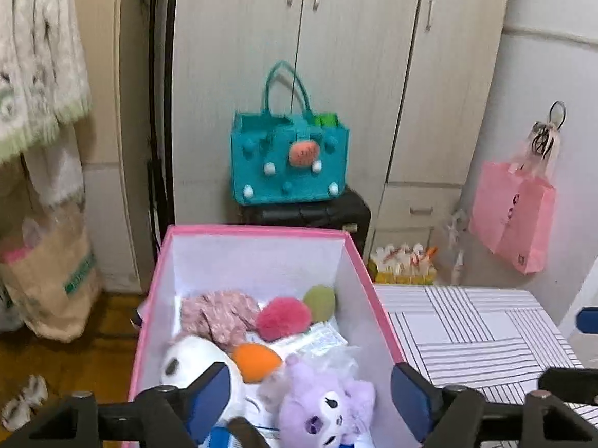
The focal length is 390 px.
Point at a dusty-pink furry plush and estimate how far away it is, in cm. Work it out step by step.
Pixel: (286, 316)
Opposite edges: (255, 325), (308, 309)
Size in pixels = √((308 - 255)² + (325 - 309)²) = 55 px
Physical size ≈ 6.3 cm
Distance from the camera = focal length × physical size / size in pixels = 390 × 6.3 / 55 = 44.7 cm
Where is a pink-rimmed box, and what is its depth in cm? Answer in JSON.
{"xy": [266, 263], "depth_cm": 45.3}
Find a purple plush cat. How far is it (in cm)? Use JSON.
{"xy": [323, 413], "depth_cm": 29.3}
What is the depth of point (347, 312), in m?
0.436
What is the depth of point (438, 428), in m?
0.078
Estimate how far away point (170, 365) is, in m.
0.308
